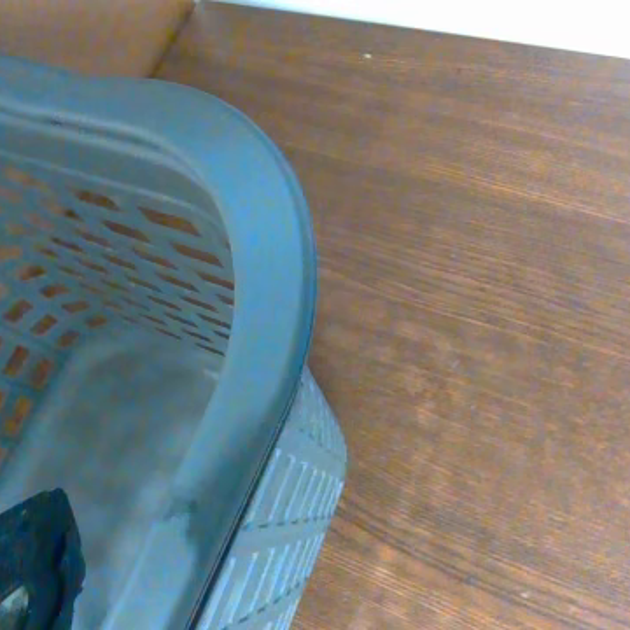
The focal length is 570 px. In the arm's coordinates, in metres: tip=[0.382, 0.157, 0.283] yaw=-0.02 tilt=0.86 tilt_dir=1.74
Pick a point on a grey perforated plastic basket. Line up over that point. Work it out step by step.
Grey perforated plastic basket: at (46, 207)
Spot straight below the gripper: (455, 540)
Gap right in the picture ≈ -0.154 m
Gap up in the picture ≈ 0.128 m
Picture right, in the arm's axes = (cos(yaw), sin(yaw)) = (cos(-0.02), sin(-0.02)) = (1.000, -0.020)
Picture up, in the arm's axes = (-sin(yaw), cos(yaw)) = (0.020, 1.000)
Move = gap right · picture right + gap up · picture up = -0.154 · (1.000, -0.020) + 0.128 · (0.020, 1.000) = (-0.151, 0.131) m
Target = tip + move = (0.382, 0.157) + (-0.151, 0.131) = (0.231, 0.288) m
Distance to move = √((-0.151)² + 0.131²) = 0.200 m
Lined up before the move (within 0.02 m)? 0.200 ≥ 0.02, so no
